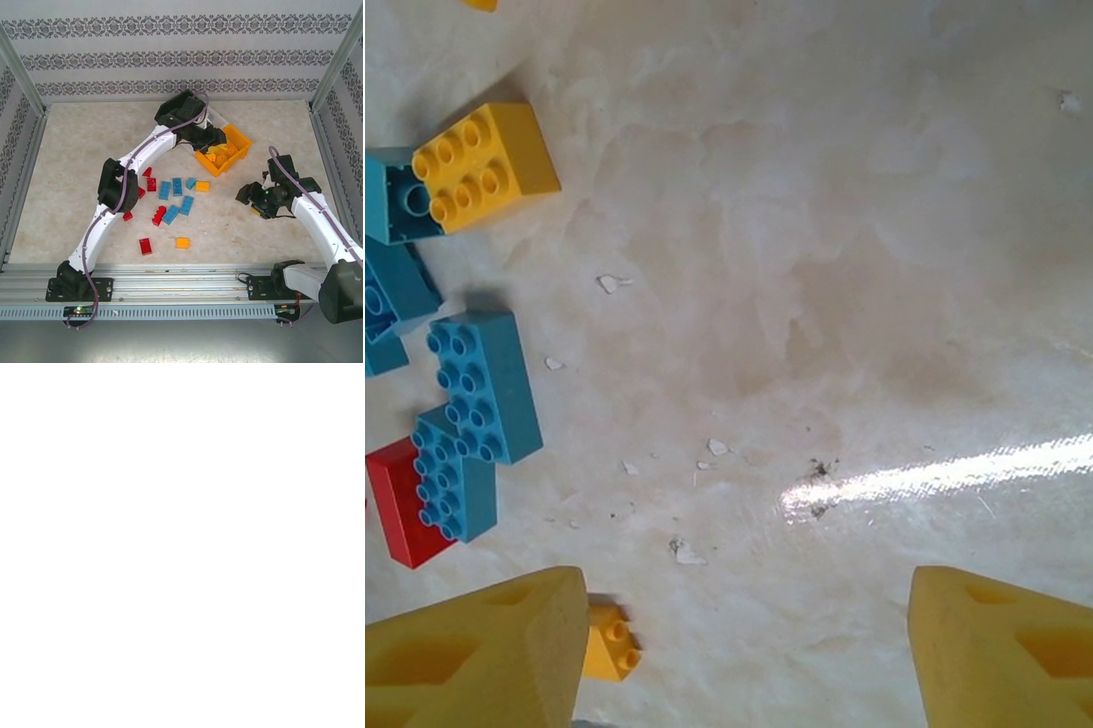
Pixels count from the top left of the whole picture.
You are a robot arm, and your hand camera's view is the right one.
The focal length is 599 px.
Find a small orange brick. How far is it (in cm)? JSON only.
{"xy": [612, 641], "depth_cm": 27.6}
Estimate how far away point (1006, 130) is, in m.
0.144
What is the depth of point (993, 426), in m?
0.170
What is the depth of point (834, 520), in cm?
20.7
